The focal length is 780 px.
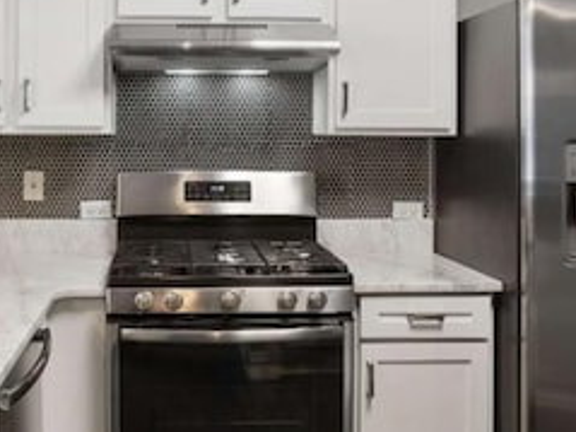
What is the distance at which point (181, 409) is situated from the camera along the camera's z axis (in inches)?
99.9

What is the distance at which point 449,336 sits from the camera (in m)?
2.73

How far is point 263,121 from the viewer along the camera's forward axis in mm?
3163

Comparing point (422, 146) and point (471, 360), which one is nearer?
point (471, 360)

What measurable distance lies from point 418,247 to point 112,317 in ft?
4.54

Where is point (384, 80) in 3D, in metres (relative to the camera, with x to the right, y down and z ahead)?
(0.35, -0.51, 2.94)

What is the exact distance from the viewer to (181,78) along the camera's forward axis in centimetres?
308

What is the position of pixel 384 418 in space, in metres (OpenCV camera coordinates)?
(0.30, 0.66, 2.72)

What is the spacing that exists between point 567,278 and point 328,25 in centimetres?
115

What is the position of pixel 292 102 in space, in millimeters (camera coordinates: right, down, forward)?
(14, -465, 3171)

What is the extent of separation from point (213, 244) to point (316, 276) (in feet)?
2.07

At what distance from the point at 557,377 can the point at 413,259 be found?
79cm

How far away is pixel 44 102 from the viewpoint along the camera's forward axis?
2.73m

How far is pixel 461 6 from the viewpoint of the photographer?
3.30 meters

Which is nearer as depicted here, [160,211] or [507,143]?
[507,143]

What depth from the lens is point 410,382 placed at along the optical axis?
2.73 m

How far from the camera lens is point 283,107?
3170 millimetres

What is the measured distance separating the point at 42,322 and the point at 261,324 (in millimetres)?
711

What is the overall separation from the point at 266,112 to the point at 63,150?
840 millimetres

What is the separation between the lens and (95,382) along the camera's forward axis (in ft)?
8.28
